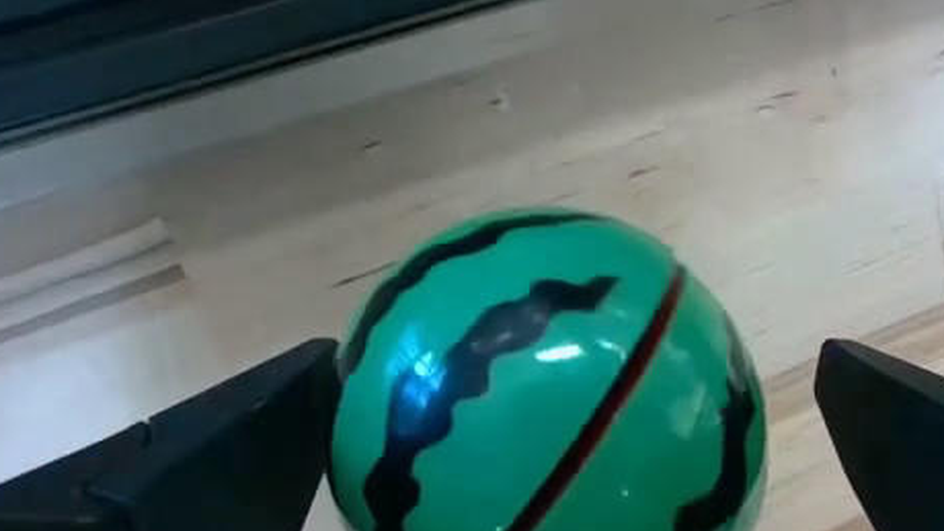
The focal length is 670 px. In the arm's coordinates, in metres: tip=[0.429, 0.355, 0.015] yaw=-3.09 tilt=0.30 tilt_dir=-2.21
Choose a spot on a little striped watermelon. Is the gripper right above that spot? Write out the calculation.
Little striped watermelon: pixel (548, 415)
Where the gripper would land: (596, 374)
Offset right in the image ≈ -0.015 m
Offset up in the image ≈ 0.005 m, ignoring height (the point only appears below the landing spot because of the viewpoint)
Image right, in the arm's axes = (cos(yaw), sin(yaw)) = (cos(-3.09), sin(-3.09)) = (-0.999, -0.052)
Image up, in the arm's axes = (-sin(yaw), cos(yaw)) = (0.052, -0.999)
Move = offset right × image right + offset up × image up = -0.015 × (-0.999, -0.052) + 0.005 × (0.052, -0.999) = (0.015, -0.004) m
Goal = tip + move = (0.429, 0.355) + (0.015, -0.004) = (0.444, 0.351) m
Length of the move = √(0.015² + (-0.004)²) = 0.016 m
Lined up (within 0.02 m)? 0.016 < 0.02, so yes
